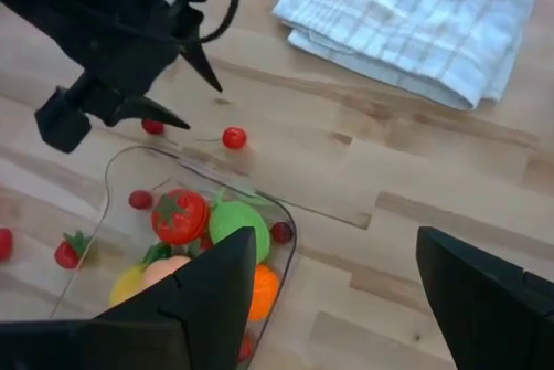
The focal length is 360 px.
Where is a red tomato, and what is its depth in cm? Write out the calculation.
Position in the image: (179, 214)
Endpoints: (151, 216), (208, 216)
Size in the image = 208 - 151 = 57 px
Real size ≈ 5.2 cm
Distance = focal length · real size / size in the image = 360 · 5.2 / 57 = 32.8 cm
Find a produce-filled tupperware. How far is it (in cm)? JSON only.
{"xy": [145, 169], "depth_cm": 40.1}
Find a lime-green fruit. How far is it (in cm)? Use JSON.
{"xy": [233, 214], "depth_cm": 33.4}
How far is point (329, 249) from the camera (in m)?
0.36
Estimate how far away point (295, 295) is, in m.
0.35
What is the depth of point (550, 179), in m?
0.34
